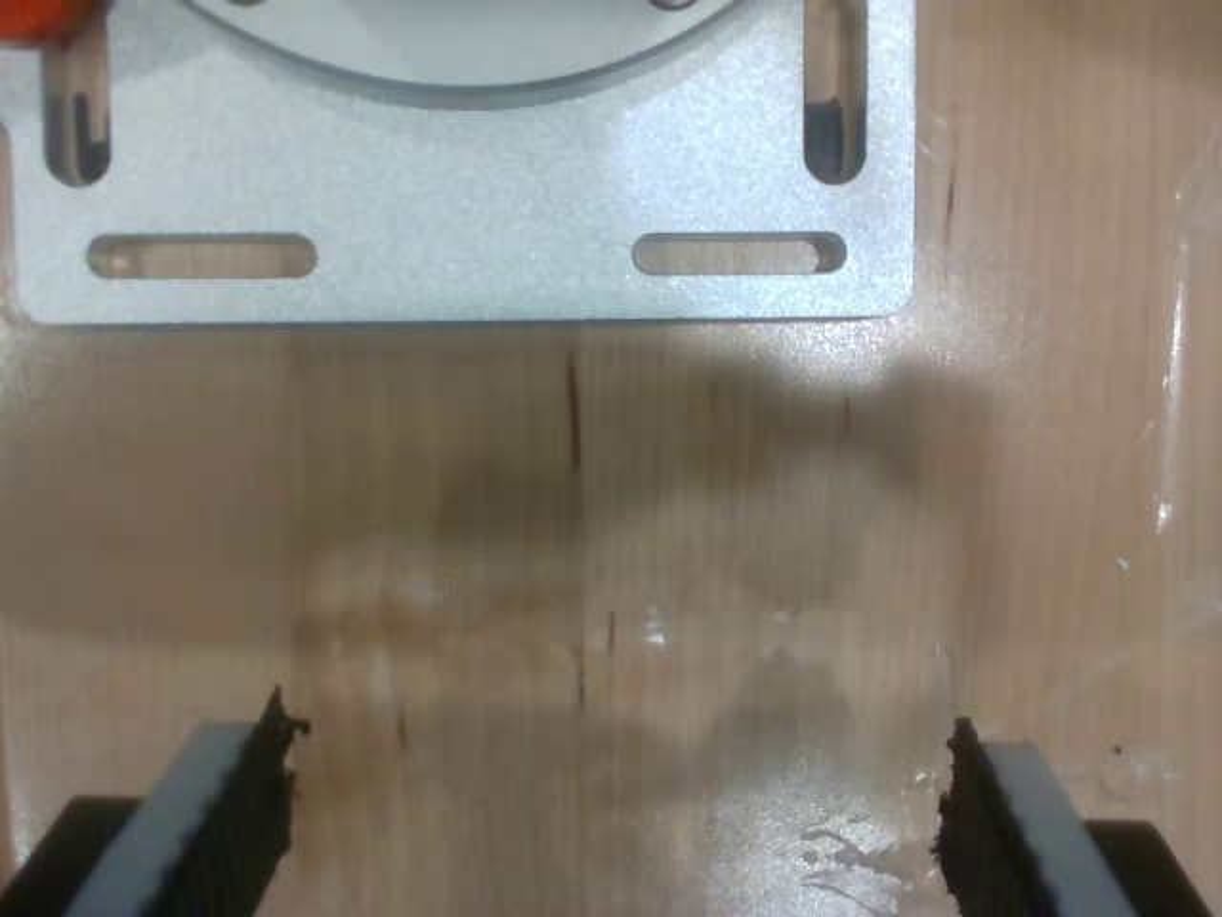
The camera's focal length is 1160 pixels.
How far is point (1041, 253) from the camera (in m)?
0.17
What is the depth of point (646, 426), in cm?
16.7
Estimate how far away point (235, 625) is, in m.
0.17
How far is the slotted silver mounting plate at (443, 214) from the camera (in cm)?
15.7
